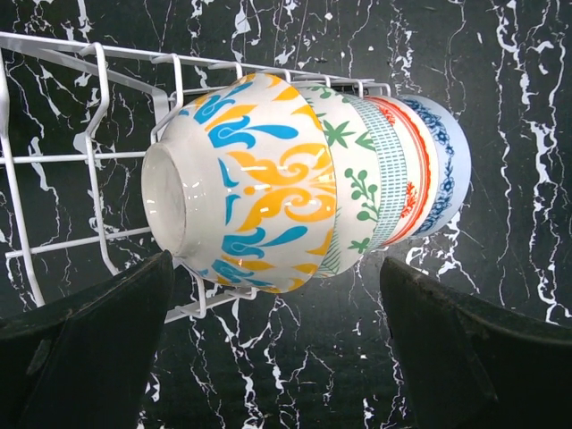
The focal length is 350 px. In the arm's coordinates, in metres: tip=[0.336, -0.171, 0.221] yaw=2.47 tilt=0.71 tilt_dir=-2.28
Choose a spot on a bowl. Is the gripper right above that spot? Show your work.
Bowl: pixel (239, 179)
Going straight down, the gripper lands at: (275, 257)
Error right in the picture ≈ -0.015 m
Error up in the picture ≈ 0.035 m
Picture right, in the arm's axes = (cos(yaw), sin(yaw)) = (cos(2.47), sin(2.47)) = (-0.783, 0.622)
Picture up, in the arm's axes = (-sin(yaw), cos(yaw)) = (-0.622, -0.783)
Move = error right × picture right + error up × picture up = -0.015 × (-0.783, 0.622) + 0.035 × (-0.622, -0.783) = (-0.010, -0.037) m
Target = tip + move = (0.336, -0.171) + (-0.010, -0.037) = (0.326, -0.208) m
Distance to move = √((-0.010)² + (-0.037)²) = 0.038 m
Lined up (within 0.02 m)? 0.038 ≥ 0.02, so no
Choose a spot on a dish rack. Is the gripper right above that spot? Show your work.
Dish rack: pixel (42, 49)
Going straight down, the gripper lands at: (275, 257)
Error right in the picture ≈ -0.114 m
Error up in the picture ≈ 0.096 m
Picture right, in the arm's axes = (cos(yaw), sin(yaw)) = (cos(2.47), sin(2.47)) = (-0.783, 0.622)
Picture up, in the arm's axes = (-sin(yaw), cos(yaw)) = (-0.622, -0.783)
Move = error right × picture right + error up × picture up = -0.114 × (-0.783, 0.622) + 0.096 × (-0.622, -0.783) = (0.030, -0.146) m
Target = tip + move = (0.336, -0.171) + (0.030, -0.146) = (0.366, -0.317) m
Distance to move = √(0.030² + (-0.146)²) = 0.149 m
Lined up (within 0.02 m)? 0.149 ≥ 0.02, so no
